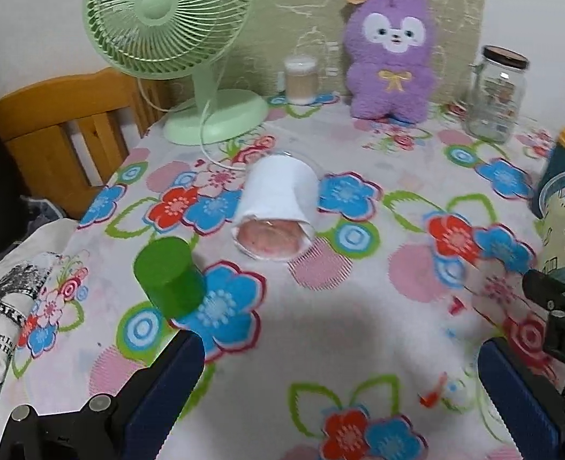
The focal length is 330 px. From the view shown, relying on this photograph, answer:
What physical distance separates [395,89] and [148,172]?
369 millimetres

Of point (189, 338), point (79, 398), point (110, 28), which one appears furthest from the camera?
point (110, 28)

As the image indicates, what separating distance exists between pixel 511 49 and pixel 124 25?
0.618 metres

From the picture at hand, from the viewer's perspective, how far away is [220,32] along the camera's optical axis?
0.342 meters

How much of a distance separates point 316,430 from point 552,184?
0.236 m

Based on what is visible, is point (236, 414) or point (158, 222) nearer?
point (236, 414)

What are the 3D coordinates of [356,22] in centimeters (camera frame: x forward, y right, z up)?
(41.6, 9.9, 31.4)

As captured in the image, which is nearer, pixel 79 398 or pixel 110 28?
pixel 79 398

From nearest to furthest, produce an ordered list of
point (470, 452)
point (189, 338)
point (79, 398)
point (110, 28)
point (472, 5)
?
point (189, 338)
point (470, 452)
point (79, 398)
point (110, 28)
point (472, 5)

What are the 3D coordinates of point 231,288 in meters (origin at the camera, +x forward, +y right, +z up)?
(0.277, -0.044, -0.050)

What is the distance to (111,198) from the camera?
394mm

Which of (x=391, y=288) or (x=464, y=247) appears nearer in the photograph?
(x=391, y=288)

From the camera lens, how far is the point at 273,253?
0.950ft

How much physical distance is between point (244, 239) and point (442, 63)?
479 millimetres

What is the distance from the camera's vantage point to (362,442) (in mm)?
176

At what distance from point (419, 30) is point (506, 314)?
16.17 inches

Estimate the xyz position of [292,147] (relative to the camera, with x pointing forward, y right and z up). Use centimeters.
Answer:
(43.2, 1.1, 11.1)

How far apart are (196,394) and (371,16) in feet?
1.672

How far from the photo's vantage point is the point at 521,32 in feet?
1.302

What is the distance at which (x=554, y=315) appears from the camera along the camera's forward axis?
102 mm

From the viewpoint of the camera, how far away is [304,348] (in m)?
0.231

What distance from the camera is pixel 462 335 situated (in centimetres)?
21.8

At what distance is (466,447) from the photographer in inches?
6.18
